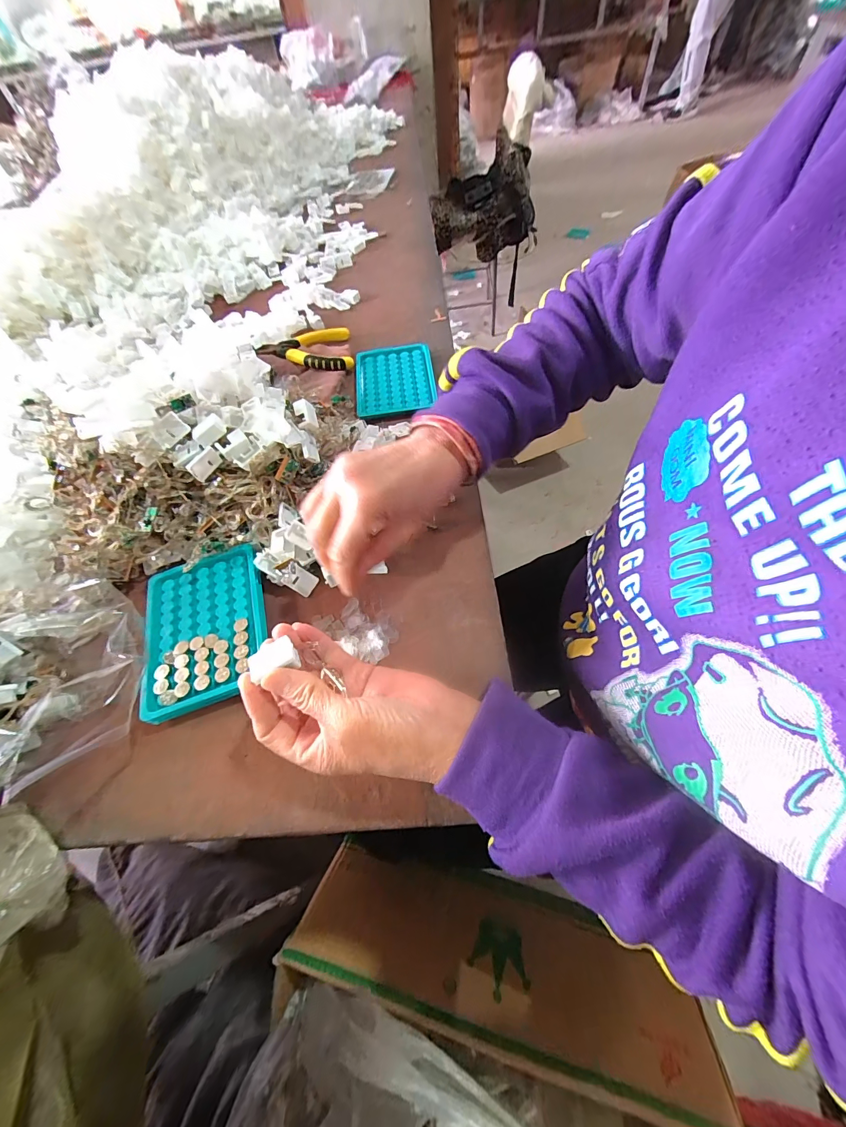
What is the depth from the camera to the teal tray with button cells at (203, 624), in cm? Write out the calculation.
Edge pixels: (249, 544), (141, 720)
True size parallel to the image plane ≈ 17.0 cm
Size in the image = √((249 − 141)² + (720 − 544)²) = 206 px
Focal length ≈ 390 px
Distance from the camera = focal length × true size / size in the image = 390 × 17.0 / 206 = 32.2 cm
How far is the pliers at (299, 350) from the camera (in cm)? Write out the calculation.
Edge pixels: (256, 350), (355, 364)
True size parallel to the image plane ≈ 13.3 cm
Size in the image = √((355 − 256)² + (364 − 350)²) = 100 px
Distance from the camera = focal length × true size / size in the image = 390 × 13.3 / 100 = 51.9 cm
